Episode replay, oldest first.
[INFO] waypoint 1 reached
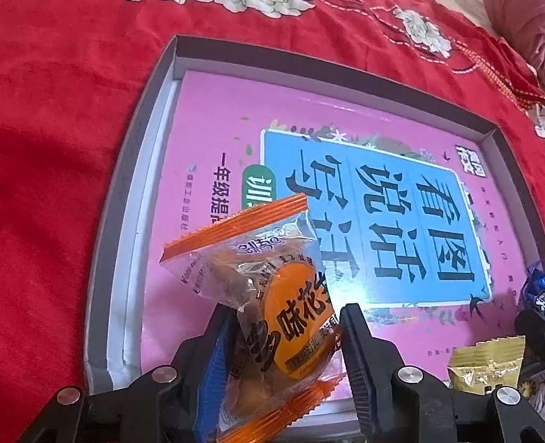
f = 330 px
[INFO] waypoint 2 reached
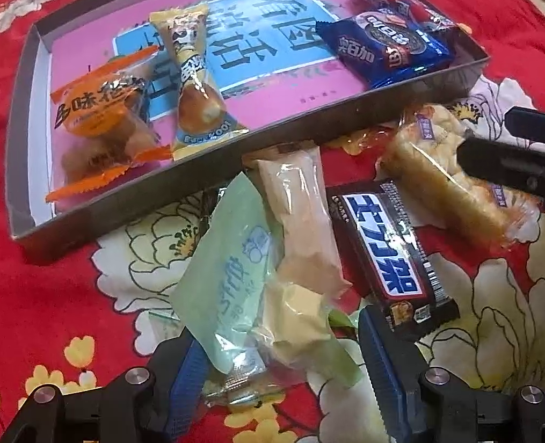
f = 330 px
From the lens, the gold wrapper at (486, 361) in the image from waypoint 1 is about ten centimetres away.
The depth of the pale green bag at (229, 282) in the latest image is twelve centimetres.
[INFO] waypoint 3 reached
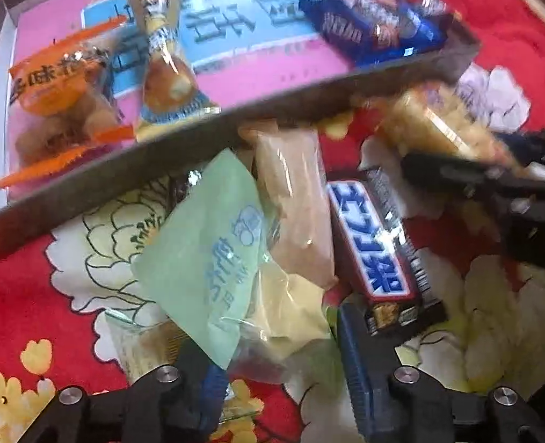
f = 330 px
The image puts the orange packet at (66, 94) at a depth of eleven centimetres.
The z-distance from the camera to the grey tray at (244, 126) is thirteen centimetres.
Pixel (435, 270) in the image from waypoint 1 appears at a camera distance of nineteen centimetres.
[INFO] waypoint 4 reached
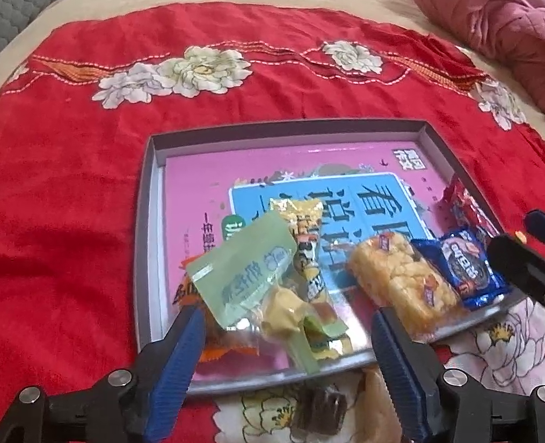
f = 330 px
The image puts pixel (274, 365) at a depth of nineteen centimetres.
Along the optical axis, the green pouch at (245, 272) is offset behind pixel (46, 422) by fourteen centimetres.
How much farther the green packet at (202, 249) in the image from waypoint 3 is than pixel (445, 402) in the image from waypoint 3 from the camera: three centimetres.
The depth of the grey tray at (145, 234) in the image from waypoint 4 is twenty-three centimetres.
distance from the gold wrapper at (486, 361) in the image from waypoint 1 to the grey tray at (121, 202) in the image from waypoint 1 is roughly seventeen centimetres
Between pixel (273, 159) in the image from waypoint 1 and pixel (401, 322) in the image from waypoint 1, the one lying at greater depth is pixel (273, 159) in the image from waypoint 1.
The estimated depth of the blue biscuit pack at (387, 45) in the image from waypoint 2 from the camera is seventeen centimetres.
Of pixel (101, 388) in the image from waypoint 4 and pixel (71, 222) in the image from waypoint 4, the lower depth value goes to pixel (101, 388) in the image from waypoint 4.
